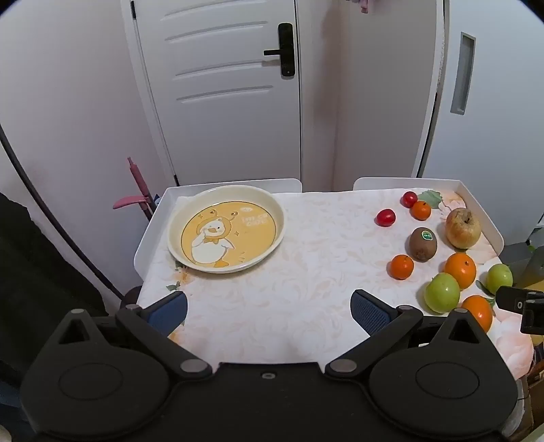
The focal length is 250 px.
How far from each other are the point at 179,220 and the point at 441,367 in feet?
1.441

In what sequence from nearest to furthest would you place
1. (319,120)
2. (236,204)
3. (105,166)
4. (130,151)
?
(236,204)
(105,166)
(130,151)
(319,120)

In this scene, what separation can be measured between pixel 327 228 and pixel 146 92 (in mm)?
1215

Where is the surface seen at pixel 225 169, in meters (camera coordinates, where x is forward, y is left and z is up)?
(1.448, 0.258, 0.380)

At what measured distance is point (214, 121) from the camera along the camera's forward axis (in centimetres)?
122.5

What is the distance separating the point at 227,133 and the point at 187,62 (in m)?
0.456

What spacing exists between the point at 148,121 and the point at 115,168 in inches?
16.10

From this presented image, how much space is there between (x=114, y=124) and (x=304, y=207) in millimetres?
963

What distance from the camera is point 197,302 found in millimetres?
343

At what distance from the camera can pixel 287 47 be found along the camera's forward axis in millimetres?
933

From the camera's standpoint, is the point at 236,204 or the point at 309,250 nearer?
the point at 309,250

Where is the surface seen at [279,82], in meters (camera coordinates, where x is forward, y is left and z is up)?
(1.080, -0.053, 0.738)

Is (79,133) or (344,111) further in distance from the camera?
(344,111)

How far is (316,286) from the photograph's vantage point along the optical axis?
350 millimetres

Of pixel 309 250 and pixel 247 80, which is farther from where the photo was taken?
pixel 247 80

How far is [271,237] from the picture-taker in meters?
0.414

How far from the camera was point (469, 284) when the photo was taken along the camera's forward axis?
29.4 centimetres

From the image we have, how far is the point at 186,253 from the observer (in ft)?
1.307

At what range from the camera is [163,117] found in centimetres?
118.5

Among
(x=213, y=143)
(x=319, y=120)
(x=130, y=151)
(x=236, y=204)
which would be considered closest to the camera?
(x=236, y=204)

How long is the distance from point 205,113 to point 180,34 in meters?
0.462

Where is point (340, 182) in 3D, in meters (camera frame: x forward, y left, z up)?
(1.326, -0.387, 0.285)

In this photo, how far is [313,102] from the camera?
1153 millimetres
